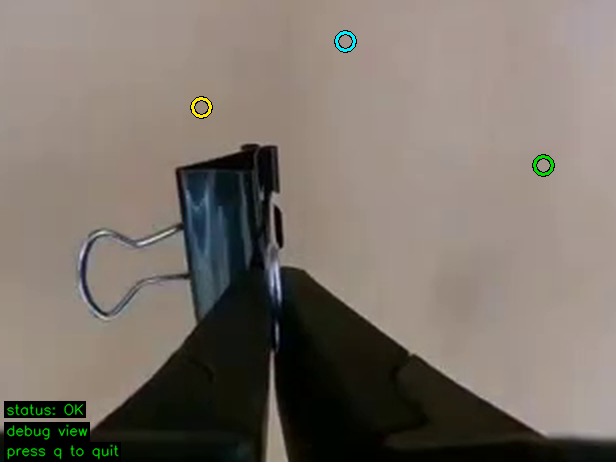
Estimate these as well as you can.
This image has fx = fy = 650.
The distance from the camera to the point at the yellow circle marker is 0.17 meters.
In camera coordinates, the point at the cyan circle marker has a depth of 0.18 meters.
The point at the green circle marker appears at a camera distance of 0.20 meters.
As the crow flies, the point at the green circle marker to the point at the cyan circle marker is 0.07 meters.
